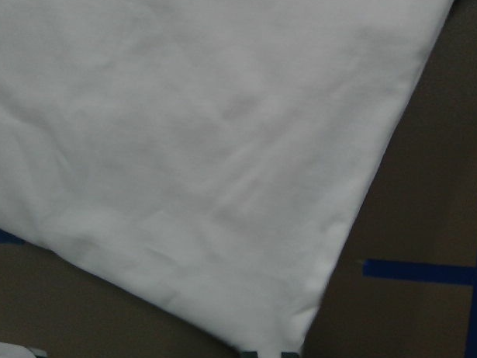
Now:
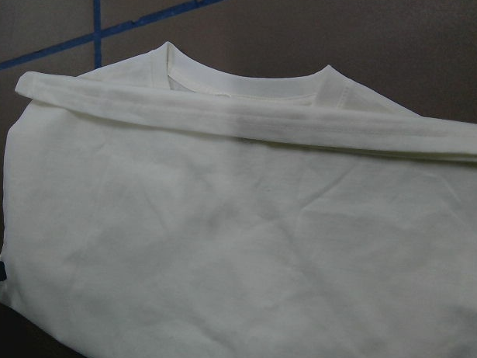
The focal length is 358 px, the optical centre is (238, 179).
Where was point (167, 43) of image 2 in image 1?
out of view
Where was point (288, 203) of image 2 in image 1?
out of view
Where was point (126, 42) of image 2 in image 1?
out of view
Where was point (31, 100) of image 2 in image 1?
out of view
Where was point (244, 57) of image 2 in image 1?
out of view
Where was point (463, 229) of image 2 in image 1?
out of view
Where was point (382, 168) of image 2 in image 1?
out of view
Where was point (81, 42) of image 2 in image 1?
out of view
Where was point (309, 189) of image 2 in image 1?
out of view
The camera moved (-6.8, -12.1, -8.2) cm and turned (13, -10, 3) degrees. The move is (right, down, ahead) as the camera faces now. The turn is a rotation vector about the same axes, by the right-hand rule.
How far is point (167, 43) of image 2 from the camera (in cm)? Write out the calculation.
Match in image 1: out of view, so can't triangulate
Estimated depth ~ 36.2 cm
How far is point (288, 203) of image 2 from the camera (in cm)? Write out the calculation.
Match in image 1: out of view, so can't triangulate
Estimated depth ~ 30.5 cm
